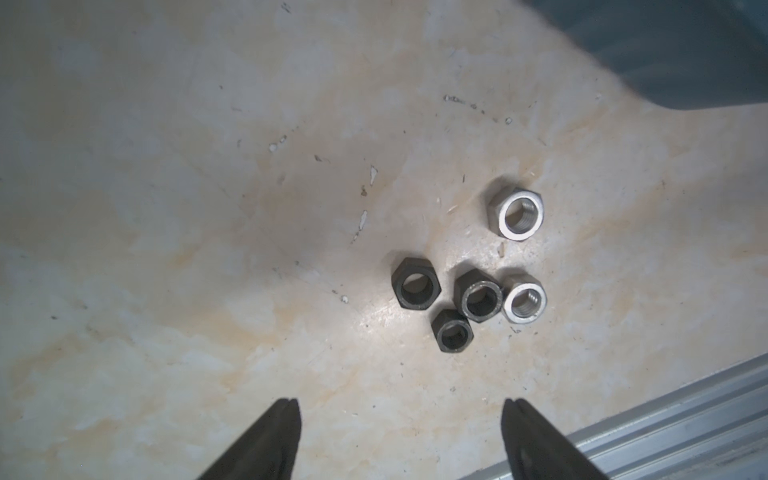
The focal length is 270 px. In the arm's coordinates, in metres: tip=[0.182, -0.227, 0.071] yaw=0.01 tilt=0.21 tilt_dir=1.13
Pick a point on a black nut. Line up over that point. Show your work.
Black nut: at (417, 294)
Spot straight below the gripper: (383, 315)
Offset right in the image ≈ 0.018 m
Offset up in the image ≈ 0.014 m
Image right, in the arm's axes = (cos(yaw), sin(yaw)) = (cos(0.01), sin(0.01)) = (1.000, 0.010)
Image up, in the arm's axes = (-sin(yaw), cos(yaw)) = (-0.010, 1.000)
Move = offset right * image right + offset up * image up = 0.018 * (1.000, 0.010) + 0.014 * (-0.010, 1.000) = (0.018, 0.014) m
Goal = tip + move = (0.182, -0.227) + (0.018, 0.014) = (0.200, -0.213) m
Distance to move = sqrt(0.018^2 + 0.014^2) = 0.023 m
Lined up before the move (within 0.02 m)? 0.023 >= 0.02, so no
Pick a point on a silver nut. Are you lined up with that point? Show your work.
Silver nut: at (513, 224)
Spot straight below the gripper: (383, 315)
Offset right in the image ≈ 0.070 m
Offset up in the image ≈ 0.048 m
Image right, in the arm's axes = (cos(yaw), sin(yaw)) = (cos(0.01), sin(0.01)) = (1.000, 0.010)
Image up, in the arm's axes = (-sin(yaw), cos(yaw)) = (-0.010, 1.000)
Move = offset right * image right + offset up * image up = 0.070 * (1.000, 0.010) + 0.048 * (-0.010, 1.000) = (0.070, 0.049) m
Goal = tip + move = (0.182, -0.227) + (0.070, 0.049) = (0.252, -0.178) m
Distance to move = sqrt(0.070^2 + 0.049^2) = 0.085 m
Lined up (within 0.02 m)? 0.085 >= 0.02, so no
